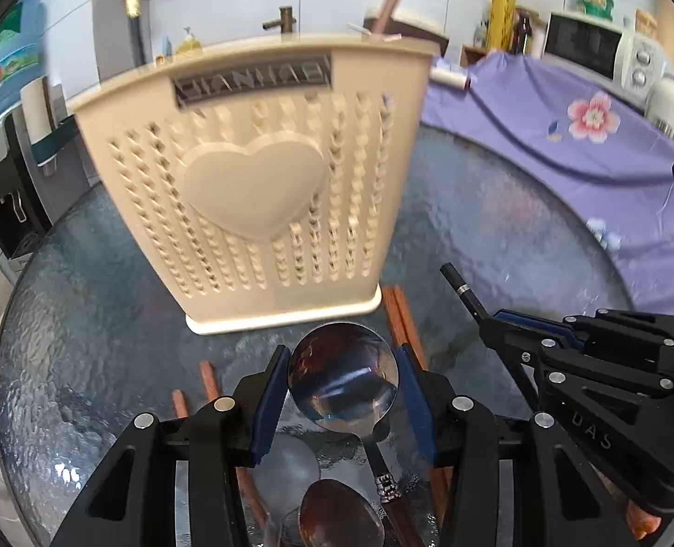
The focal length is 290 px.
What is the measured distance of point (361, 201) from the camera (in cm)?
11.9

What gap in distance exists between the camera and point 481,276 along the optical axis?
213 mm

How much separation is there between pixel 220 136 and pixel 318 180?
0.041 meters

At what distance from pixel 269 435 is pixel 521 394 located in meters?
0.157

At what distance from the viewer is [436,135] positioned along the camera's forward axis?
1.423 feet

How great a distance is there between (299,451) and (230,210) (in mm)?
122

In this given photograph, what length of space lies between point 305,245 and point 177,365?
0.382ft

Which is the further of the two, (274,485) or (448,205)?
(448,205)

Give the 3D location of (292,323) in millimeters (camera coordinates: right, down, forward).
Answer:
(-28, 32, 178)

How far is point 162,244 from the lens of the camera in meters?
0.115

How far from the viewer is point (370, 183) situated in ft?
0.372

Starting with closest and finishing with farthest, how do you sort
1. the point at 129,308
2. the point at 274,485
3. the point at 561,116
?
the point at 274,485, the point at 129,308, the point at 561,116

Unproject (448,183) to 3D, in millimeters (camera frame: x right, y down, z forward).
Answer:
(135, -110, 314)

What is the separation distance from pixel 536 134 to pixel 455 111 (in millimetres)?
228

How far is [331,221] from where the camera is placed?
0.126 meters

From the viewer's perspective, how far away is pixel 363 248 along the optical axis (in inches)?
5.64

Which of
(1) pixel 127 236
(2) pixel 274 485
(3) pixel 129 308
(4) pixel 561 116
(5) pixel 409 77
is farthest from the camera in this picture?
(4) pixel 561 116

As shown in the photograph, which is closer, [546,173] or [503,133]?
[546,173]

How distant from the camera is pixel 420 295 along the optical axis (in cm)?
20.0

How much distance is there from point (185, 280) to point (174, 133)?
0.267 feet

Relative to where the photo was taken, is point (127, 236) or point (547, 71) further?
point (547, 71)

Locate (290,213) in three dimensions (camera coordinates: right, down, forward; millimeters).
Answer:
(-20, -25, 117)

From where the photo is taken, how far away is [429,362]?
0.164 metres
